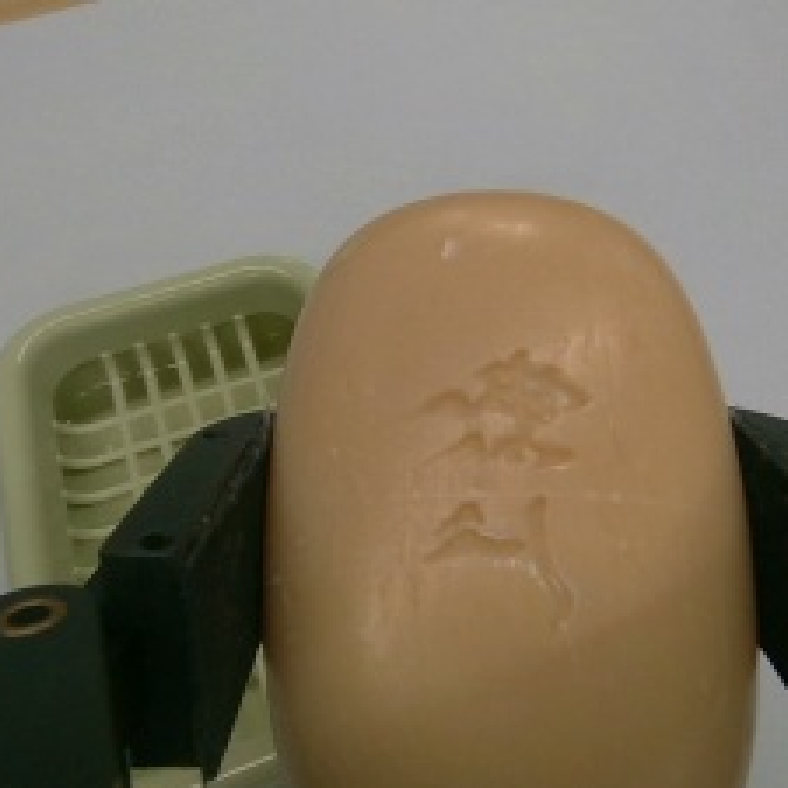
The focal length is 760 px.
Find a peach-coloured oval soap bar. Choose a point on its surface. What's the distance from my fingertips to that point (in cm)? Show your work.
Where the fingertips would meet: at (481, 471), depth ≈ 11.4 cm
Peach-coloured oval soap bar: at (513, 635), depth ≈ 7.0 cm
Forward = object depth − fingertip depth = 7.0 − 11.4 = -4.4 cm
Right of the fingertips ≈ -0.1 cm
Down from the fingertips ≈ 1.2 cm
Straight-line distance = √(forward² + right² + down²) = √((-4.4)² + (-0.1)² + 1.2²) = 4.6 cm
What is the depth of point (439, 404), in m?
0.079
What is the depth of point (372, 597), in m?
0.073
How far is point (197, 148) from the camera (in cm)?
26.3
